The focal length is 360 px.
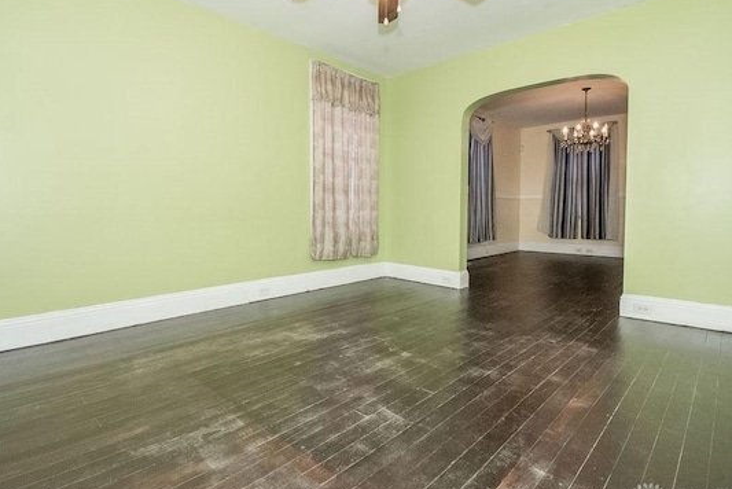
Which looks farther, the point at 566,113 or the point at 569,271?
the point at 566,113

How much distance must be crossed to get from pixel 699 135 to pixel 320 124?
11.9ft

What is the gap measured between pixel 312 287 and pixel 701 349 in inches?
140

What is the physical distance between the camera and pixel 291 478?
1.39 metres

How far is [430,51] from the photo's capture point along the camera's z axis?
4.31 metres

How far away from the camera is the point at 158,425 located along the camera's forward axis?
1706mm

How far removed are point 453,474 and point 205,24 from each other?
4.05 m

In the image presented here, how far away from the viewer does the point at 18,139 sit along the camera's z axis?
8.07 ft

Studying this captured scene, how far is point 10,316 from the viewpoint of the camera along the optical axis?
8.25ft

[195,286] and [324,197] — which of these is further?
[324,197]

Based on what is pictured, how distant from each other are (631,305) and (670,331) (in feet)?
1.33

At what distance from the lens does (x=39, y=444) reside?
1543mm

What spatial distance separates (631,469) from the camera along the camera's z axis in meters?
1.49

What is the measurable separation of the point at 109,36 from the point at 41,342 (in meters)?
2.47

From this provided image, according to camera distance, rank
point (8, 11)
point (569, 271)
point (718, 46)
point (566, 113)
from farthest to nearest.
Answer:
point (566, 113)
point (569, 271)
point (718, 46)
point (8, 11)

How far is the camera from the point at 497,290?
181 inches

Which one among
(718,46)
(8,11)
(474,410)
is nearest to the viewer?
(474,410)

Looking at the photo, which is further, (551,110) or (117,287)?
(551,110)

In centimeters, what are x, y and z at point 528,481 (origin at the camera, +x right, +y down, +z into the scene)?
(59, 87, 141)

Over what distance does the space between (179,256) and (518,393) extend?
298 cm

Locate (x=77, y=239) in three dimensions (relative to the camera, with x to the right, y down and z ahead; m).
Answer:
(-2.29, -0.04, 2.76)

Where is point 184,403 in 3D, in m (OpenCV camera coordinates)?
(-0.96, 0.83, 1.90)

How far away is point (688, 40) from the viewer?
10.3 feet
